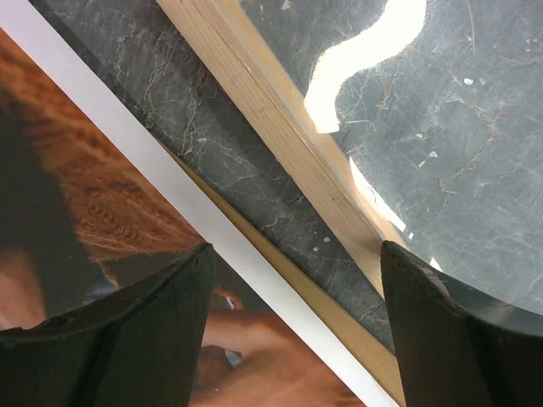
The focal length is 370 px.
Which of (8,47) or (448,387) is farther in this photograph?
(8,47)

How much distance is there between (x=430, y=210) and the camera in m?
0.160

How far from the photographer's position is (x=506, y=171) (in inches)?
5.87

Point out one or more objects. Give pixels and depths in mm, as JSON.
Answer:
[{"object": "brown cardboard sheet", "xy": [349, 338], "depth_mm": 192}]

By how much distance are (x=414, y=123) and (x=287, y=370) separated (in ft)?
0.488

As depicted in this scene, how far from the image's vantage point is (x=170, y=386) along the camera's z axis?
0.100m

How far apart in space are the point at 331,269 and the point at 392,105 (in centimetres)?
8.2

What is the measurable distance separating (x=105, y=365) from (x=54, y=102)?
0.436 feet

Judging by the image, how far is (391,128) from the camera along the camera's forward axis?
150 mm

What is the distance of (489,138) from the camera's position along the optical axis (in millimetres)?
145

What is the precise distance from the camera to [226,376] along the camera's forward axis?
0.212 m

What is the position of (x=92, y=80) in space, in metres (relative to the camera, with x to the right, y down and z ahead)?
(-0.074, -0.051, 0.157)

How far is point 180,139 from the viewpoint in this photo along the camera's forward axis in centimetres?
16.4

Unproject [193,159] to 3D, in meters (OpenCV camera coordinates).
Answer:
(-0.035, -0.020, 0.167)

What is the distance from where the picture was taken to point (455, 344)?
7.6cm

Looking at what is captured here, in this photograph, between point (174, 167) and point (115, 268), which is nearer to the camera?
point (174, 167)

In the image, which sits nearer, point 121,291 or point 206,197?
point 121,291

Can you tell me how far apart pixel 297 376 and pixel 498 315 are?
0.156 m
